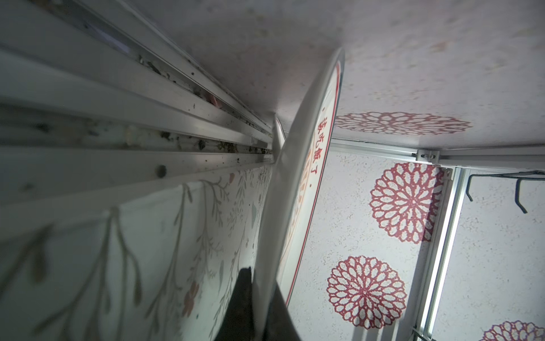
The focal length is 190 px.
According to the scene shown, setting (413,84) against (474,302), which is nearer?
(413,84)

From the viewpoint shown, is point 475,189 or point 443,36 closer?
point 443,36

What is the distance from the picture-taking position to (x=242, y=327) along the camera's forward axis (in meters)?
0.059

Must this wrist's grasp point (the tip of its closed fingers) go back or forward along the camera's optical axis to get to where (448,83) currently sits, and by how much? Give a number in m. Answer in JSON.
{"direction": "forward", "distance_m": 0.027}

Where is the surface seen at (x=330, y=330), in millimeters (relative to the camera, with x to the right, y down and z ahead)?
(231, 468, 589)

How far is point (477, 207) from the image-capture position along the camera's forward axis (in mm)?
474

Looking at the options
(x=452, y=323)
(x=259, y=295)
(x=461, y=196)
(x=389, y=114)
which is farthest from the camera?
(x=452, y=323)

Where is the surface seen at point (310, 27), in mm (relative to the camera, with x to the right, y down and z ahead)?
(22, -52, 75)

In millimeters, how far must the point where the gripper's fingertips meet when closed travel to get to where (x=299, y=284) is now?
604

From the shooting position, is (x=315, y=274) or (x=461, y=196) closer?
(x=461, y=196)

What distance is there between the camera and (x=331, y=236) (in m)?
0.570

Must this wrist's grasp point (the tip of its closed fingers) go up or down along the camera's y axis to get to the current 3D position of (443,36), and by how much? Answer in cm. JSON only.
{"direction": "up", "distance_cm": 10.0}

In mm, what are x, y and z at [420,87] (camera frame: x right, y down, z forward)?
(113, -52, 130)

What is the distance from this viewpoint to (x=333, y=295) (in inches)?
22.84

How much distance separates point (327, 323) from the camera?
1.935ft

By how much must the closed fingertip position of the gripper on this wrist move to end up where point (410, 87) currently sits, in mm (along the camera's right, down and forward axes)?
(108, -104, 38)

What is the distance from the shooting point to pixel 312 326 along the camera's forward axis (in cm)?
60.2

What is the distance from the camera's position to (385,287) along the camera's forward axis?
1.771ft

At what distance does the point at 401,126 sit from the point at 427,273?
49.1 cm

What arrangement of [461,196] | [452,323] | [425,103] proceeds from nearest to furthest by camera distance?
1. [425,103]
2. [461,196]
3. [452,323]

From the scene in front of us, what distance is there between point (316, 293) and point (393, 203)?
13.43 inches

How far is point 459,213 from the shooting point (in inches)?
18.34

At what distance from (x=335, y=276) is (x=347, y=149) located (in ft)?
1.175

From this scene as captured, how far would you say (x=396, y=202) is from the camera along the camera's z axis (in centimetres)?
52.1

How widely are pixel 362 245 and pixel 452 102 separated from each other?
1.627ft

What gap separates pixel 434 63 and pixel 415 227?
570 millimetres

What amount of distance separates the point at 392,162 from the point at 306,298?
462 millimetres
